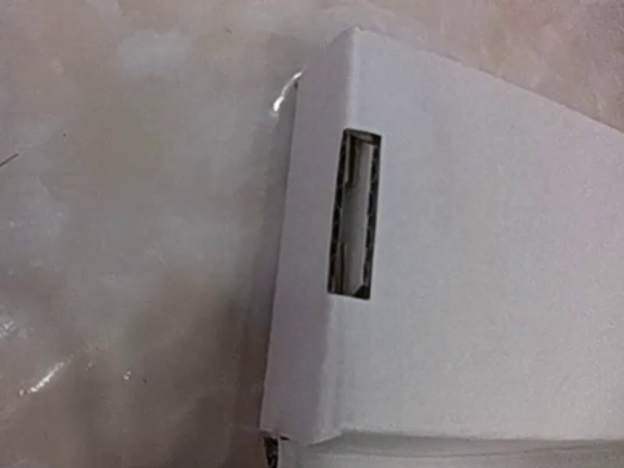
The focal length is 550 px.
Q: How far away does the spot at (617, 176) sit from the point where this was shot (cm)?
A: 11.9 cm
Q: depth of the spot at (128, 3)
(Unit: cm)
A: 11.7 cm
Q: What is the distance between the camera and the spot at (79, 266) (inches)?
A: 3.9 in
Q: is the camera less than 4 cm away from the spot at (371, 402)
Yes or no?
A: no
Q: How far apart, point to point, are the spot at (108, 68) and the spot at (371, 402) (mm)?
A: 88 mm
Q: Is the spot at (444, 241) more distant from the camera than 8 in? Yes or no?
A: no
